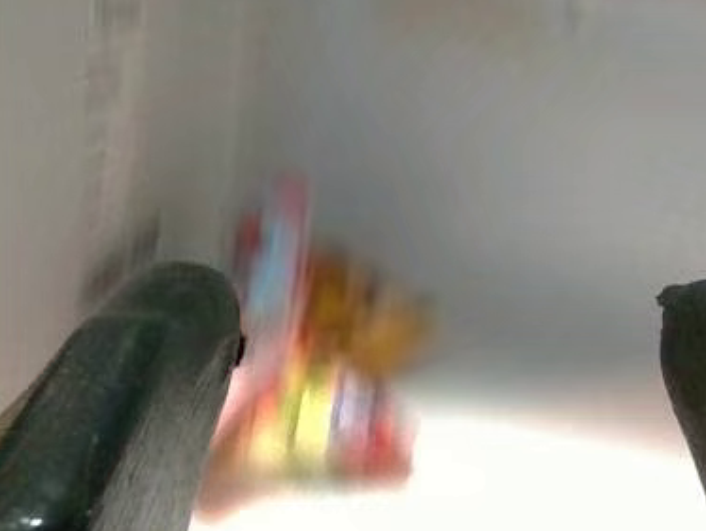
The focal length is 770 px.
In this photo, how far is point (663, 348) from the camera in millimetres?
102

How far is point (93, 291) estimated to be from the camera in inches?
11.34

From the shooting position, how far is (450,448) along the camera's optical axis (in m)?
0.320

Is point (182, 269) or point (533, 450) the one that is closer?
point (182, 269)

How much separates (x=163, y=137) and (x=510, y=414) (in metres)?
0.193

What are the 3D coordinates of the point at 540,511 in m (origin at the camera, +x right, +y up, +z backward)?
(0.073, -0.095, -0.297)

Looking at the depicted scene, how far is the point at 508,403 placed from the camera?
0.351 metres

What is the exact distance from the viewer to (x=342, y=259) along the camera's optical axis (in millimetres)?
361

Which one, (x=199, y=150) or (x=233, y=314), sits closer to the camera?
(x=233, y=314)

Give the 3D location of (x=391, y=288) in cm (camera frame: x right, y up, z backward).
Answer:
(1.9, -1.1, -37.8)

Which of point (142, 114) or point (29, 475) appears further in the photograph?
point (142, 114)

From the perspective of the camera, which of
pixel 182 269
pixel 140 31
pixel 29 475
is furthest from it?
pixel 140 31

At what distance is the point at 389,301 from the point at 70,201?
15.5 centimetres

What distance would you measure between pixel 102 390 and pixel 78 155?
8.16 inches

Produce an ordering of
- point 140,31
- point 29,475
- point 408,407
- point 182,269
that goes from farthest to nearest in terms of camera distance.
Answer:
point 408,407 > point 140,31 > point 182,269 > point 29,475

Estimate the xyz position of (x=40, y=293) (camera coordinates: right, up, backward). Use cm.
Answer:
(-10.4, -0.9, -25.9)

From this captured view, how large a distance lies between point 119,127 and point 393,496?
0.171 m

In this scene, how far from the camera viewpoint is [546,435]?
335 millimetres

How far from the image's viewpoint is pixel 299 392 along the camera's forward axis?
11.14 inches

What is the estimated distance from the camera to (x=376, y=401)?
0.306m

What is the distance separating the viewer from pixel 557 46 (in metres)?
0.323

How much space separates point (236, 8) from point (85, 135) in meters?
0.092
